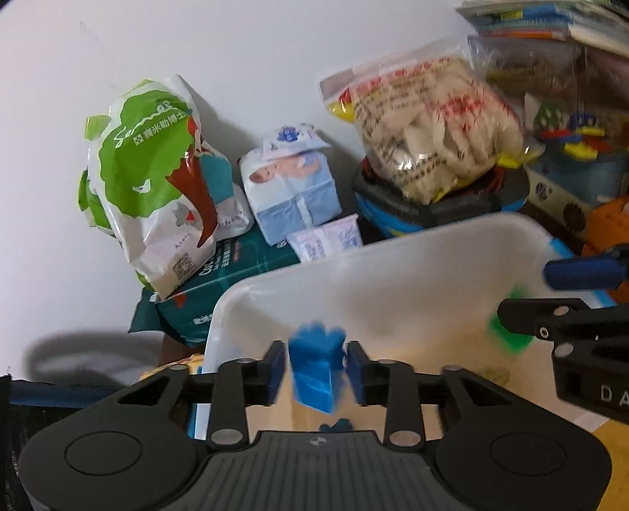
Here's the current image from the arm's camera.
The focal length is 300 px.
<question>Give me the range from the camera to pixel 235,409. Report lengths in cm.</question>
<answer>6.7</answer>
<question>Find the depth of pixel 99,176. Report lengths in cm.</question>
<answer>26.9</answer>
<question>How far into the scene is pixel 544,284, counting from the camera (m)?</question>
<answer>0.174</answer>
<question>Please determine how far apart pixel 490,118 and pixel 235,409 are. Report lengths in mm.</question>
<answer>369</answer>
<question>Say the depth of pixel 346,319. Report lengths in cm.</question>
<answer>24.7</answer>
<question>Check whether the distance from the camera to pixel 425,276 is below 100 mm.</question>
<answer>no</answer>
